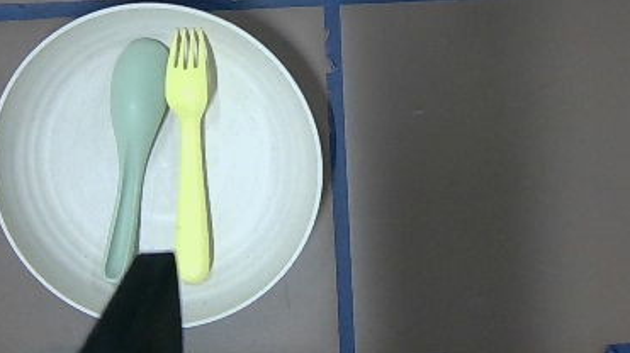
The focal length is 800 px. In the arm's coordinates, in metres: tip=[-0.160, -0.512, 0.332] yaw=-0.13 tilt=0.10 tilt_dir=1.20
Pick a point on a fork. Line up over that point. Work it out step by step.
Fork: at (187, 65)
Where the gripper would land: (377, 84)
Gap right in the picture ≈ -0.113 m
Gap up in the picture ≈ 0.014 m
Picture right, in the arm's axes = (cos(yaw), sin(yaw)) = (cos(-0.13), sin(-0.13)) = (0.992, -0.130)
Picture up, in the arm's axes = (-sin(yaw), cos(yaw)) = (0.130, 0.992)
Move = gap right × picture right + gap up × picture up = -0.113 × (0.992, -0.130) + 0.014 × (0.130, 0.992) = (-0.110, 0.029) m
Target = tip + move = (-0.160, -0.512) + (-0.110, 0.029) = (-0.270, -0.483) m
Distance to move = √((-0.110)² + 0.029²) = 0.114 m
Lined up before moving (within 0.02 m)? 0.114 ≥ 0.02, so no
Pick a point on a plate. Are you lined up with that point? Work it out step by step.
Plate: at (51, 140)
Where the gripper would land: (377, 84)
Gap right in the picture ≈ -0.201 m
Gap up in the picture ≈ -0.032 m
Picture right, in the arm's axes = (cos(yaw), sin(yaw)) = (cos(-0.13), sin(-0.13)) = (0.992, -0.130)
Picture up, in the arm's axes = (-sin(yaw), cos(yaw)) = (0.130, 0.992)
Move = gap right × picture right + gap up × picture up = -0.201 × (0.992, -0.130) + (-0.032) × (0.130, 0.992) = (-0.204, -0.006) m
Target = tip + move = (-0.160, -0.512) + (-0.204, -0.006) = (-0.364, -0.518) m
Distance to move = √((-0.204)² + (-0.006)²) = 0.204 m
Lined up (within 0.02 m)? 0.204 ≥ 0.02, so no
